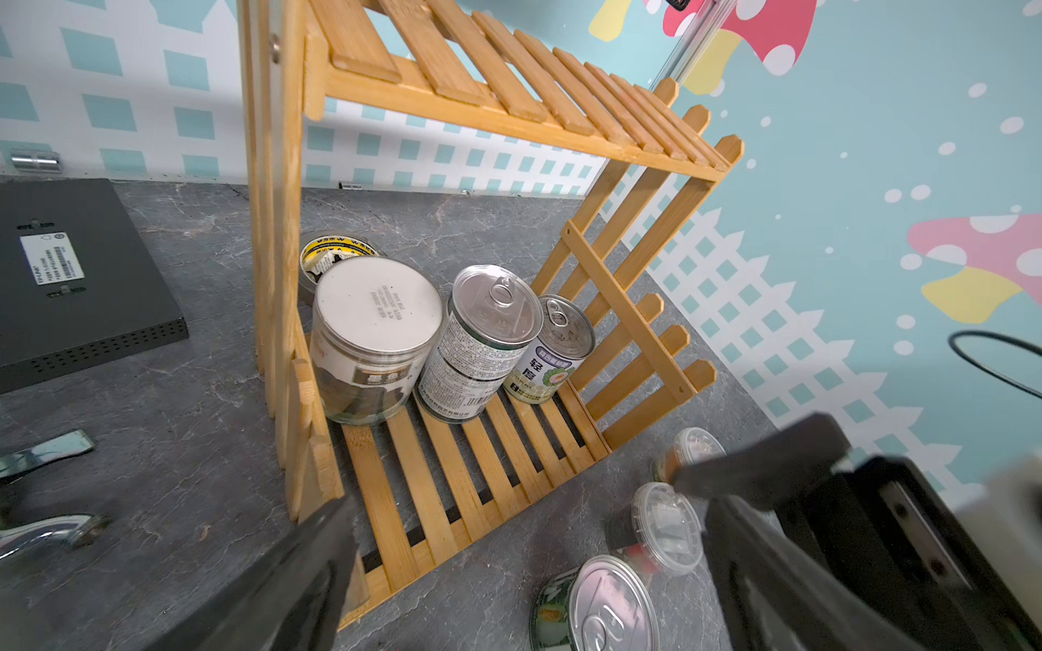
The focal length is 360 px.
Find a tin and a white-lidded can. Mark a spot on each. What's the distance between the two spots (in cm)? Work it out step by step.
Tin: at (566, 340), depth ≈ 35.2 cm
White-lidded can: at (494, 324), depth ≈ 26.5 cm
Offset across the image ≈ 6.4 cm
Depth offset = 35.2 - 26.5 = 8.7 cm
Total distance = √(offset across the image² + depth offset²) = √(6.4² + 8.7²) = 10.8 cm
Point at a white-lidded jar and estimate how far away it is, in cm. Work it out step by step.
Pixel: (377, 313)
Opposite edges: (369, 423), (383, 257)
Apparent size = √((383 - 369)² + (423 - 257)²) = 167 px
True size ≈ 12.2 cm
Distance = focal length × true size / apparent size = 360 × 12.2 / 167 = 26.3 cm
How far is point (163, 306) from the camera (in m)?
0.275
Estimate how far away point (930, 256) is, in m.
0.514
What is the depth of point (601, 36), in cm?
58.7
